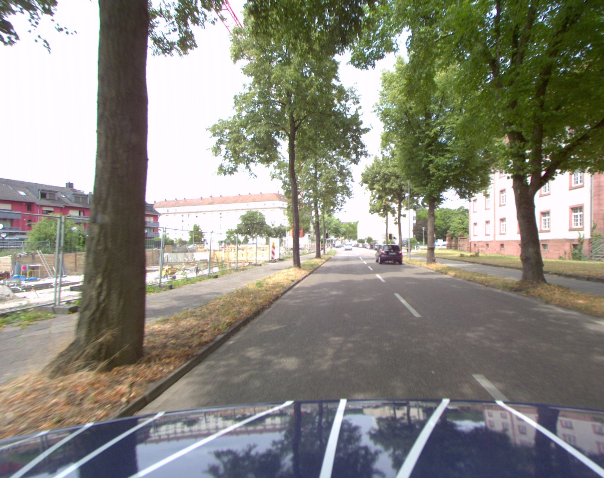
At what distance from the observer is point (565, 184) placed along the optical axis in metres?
22.3

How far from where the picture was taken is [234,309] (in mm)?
7749

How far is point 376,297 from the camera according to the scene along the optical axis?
9.16 m

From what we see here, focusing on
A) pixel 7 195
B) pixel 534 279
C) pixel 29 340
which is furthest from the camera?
pixel 7 195

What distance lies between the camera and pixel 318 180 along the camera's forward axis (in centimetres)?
2857

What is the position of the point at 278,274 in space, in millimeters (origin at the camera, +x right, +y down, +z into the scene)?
(-1079, 1804, 15474)

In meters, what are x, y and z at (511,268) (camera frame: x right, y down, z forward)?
(11.75, 1.63, 15.48)

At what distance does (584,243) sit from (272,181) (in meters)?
25.5

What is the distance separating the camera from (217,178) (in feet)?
49.8

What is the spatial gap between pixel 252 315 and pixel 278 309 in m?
1.08

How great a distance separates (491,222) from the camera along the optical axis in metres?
35.0

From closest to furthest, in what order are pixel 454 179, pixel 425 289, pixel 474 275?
pixel 425 289, pixel 474 275, pixel 454 179

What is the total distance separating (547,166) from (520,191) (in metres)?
1.02

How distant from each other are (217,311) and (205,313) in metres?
0.26

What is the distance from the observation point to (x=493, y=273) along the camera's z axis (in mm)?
14581

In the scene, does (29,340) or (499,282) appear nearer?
(29,340)

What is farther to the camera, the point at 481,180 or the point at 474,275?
the point at 481,180

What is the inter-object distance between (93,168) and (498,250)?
3913 centimetres

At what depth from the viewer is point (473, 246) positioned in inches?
1586

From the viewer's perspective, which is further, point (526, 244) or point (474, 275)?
point (474, 275)

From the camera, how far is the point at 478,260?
21320 mm

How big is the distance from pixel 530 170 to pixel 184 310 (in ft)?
34.0

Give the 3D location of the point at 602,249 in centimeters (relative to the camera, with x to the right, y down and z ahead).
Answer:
(2129, 71, 1870)
